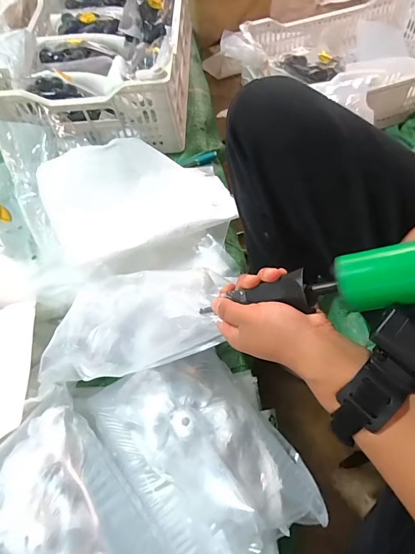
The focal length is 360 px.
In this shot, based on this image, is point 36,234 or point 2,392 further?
point 36,234

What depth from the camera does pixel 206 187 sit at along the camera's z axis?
637 mm

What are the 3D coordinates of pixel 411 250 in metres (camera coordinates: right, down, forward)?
(0.161, -0.021, 0.276)

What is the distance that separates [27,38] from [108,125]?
21.4 cm

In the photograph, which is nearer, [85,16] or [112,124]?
[112,124]

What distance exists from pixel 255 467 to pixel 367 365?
0.188m

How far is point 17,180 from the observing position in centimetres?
61.7

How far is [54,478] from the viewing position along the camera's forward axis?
1.300ft

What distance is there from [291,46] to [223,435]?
1.006 meters

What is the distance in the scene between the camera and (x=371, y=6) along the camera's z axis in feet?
3.049

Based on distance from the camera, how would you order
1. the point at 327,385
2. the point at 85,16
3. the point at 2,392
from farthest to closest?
1. the point at 85,16
2. the point at 2,392
3. the point at 327,385

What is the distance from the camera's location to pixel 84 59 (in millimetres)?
727

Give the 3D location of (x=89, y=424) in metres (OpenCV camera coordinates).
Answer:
(-0.144, 0.179, 0.449)

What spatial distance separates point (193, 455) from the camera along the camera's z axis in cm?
38.5

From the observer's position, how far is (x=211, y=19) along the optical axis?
1051 millimetres

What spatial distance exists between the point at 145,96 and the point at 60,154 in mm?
183

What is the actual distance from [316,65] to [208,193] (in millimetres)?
475

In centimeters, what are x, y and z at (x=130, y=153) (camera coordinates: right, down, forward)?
(-13.3, -21.6, 62.5)

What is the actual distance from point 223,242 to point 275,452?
1.110 feet

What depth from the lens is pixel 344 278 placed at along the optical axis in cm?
29.6

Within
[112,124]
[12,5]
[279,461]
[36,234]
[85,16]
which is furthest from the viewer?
[12,5]

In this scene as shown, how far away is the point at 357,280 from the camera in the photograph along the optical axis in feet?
0.950

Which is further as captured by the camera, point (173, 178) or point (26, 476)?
point (173, 178)
